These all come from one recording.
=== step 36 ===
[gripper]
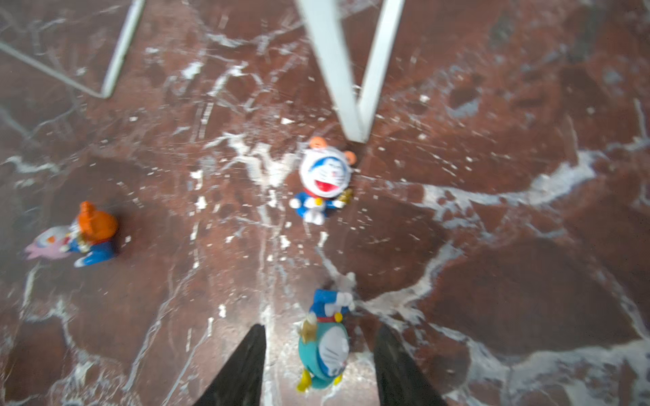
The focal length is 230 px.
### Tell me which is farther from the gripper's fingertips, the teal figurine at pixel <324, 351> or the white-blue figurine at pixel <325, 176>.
the white-blue figurine

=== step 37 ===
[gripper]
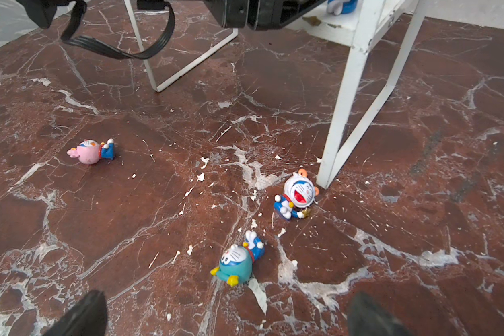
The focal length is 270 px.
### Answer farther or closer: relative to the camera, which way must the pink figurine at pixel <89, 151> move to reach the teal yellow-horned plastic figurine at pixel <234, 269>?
closer

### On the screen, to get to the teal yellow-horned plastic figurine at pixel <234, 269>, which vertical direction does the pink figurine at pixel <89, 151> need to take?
down

